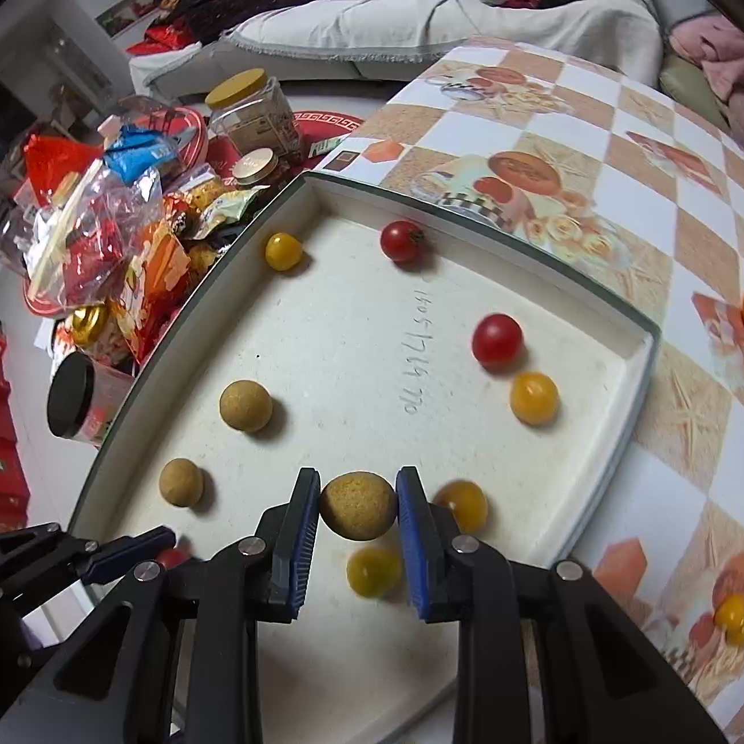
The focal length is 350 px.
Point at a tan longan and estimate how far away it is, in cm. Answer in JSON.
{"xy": [357, 505], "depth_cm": 10.9}
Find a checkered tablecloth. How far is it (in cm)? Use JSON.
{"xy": [651, 401], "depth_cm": 13.1}
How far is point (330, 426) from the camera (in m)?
0.165
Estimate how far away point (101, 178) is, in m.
0.370
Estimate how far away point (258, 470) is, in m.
0.168
